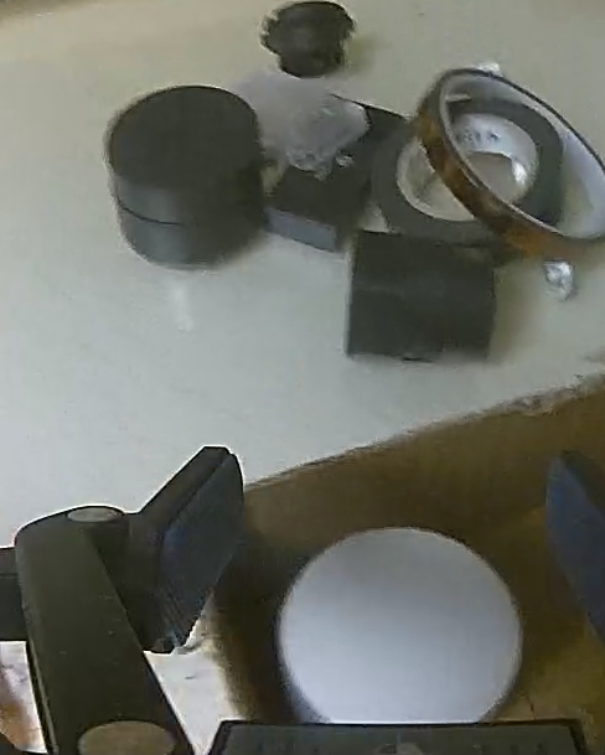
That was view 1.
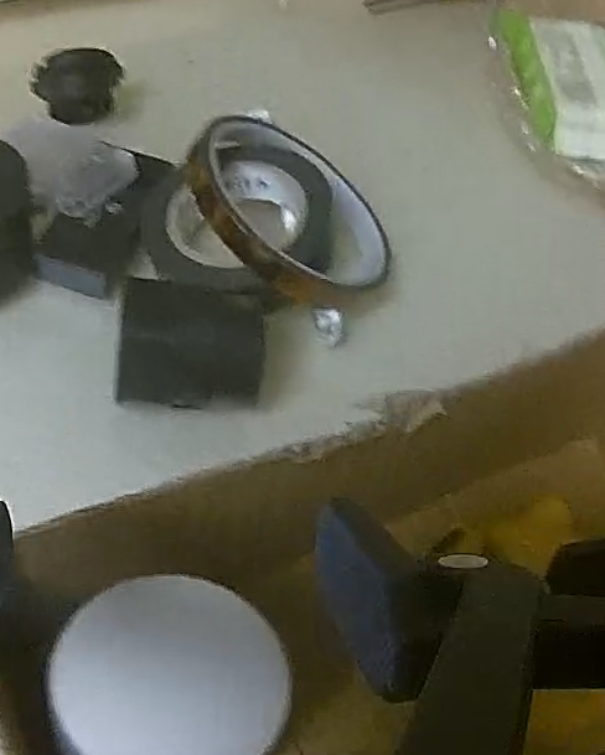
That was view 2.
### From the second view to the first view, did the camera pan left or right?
left

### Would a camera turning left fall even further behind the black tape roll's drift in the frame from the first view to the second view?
no

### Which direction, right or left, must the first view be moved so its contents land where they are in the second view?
left

